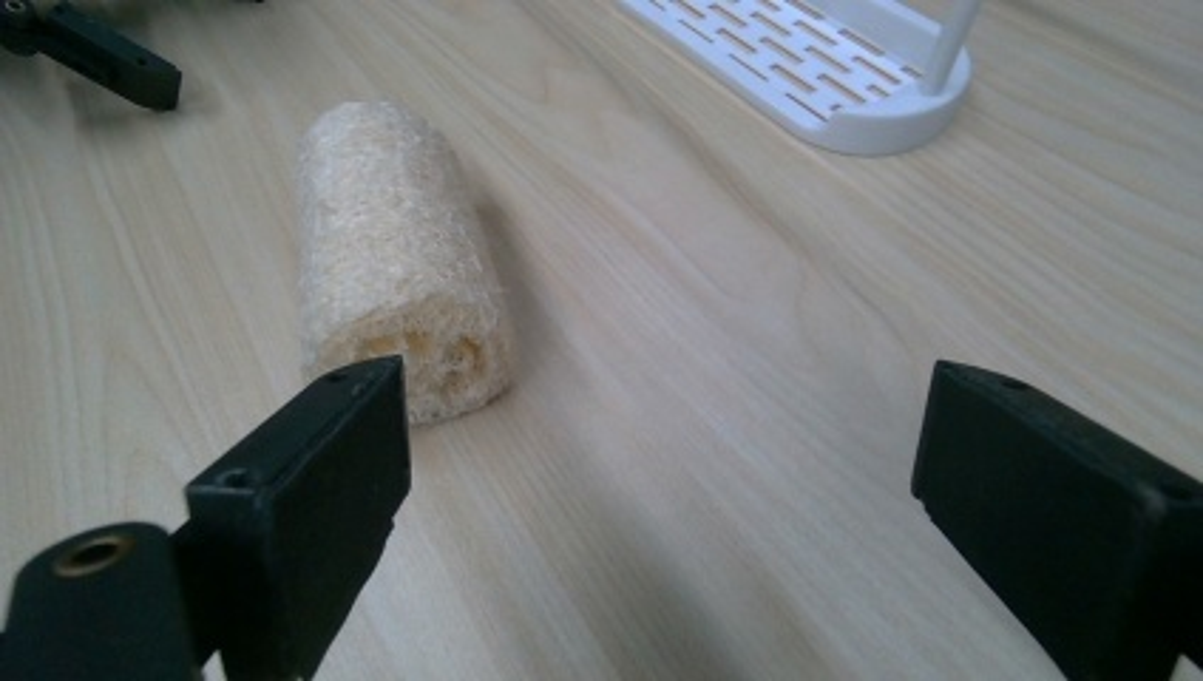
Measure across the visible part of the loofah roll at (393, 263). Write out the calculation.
True size ≈ 4.3 cm
Endpoints: (300, 265), (488, 261)
Size in pixels = √((488 - 300)² + (265 - 261)²) = 188 px
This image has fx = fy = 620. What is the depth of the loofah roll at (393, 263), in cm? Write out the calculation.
Distance from the camera = focal length × true size / size in pixels = 620 × 4.3 / 188 = 14.2 cm
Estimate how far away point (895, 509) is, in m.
0.145
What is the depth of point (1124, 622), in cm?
6.2
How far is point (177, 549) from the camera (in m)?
0.059
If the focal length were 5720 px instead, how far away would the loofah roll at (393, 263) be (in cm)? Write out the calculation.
Distance from the camera = focal length × true size / size in pixels = 5720 × 4.3 / 188 = 130.8 cm
